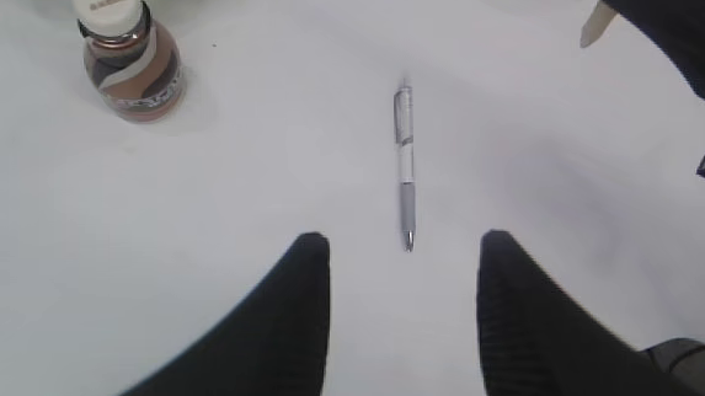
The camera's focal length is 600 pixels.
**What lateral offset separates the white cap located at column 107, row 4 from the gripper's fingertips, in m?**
0.153 metres left

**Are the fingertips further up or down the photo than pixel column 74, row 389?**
up

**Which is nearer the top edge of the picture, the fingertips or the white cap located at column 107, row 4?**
the white cap located at column 107, row 4

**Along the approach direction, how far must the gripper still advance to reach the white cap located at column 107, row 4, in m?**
0.215 metres

